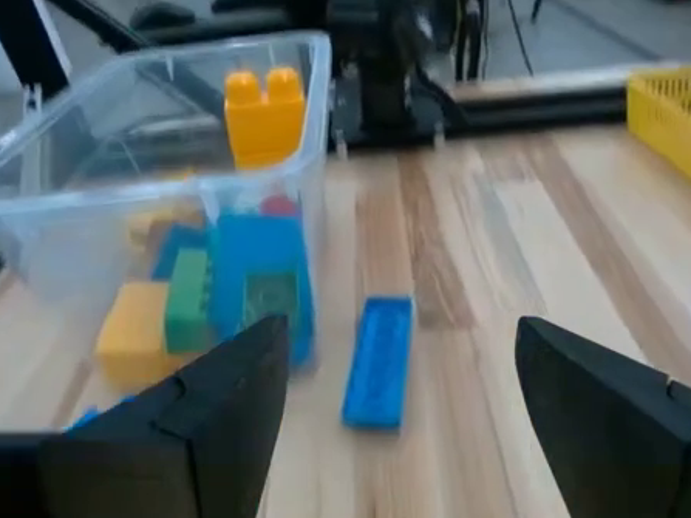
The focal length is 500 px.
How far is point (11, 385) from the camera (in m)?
0.33
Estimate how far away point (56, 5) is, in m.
0.48
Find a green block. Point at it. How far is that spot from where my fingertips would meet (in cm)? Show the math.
Where the fingertips would meet: at (406, 335), depth: about 10.9 cm
Green block: at (190, 337), depth: about 29.5 cm
Ahead = object depth - fingertip depth = 29.5 - 10.9 = 18.6 cm
Right of the fingertips: about -10.8 cm
Down from the fingertips: about 3.3 cm
Distance = sqrt(ahead^2 + right^2 + down^2) = sqrt(18.6^2 + (-10.8)^2 + 3.3^2) = 21.8 cm
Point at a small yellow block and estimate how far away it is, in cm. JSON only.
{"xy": [135, 362], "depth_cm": 30.6}
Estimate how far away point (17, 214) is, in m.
0.21
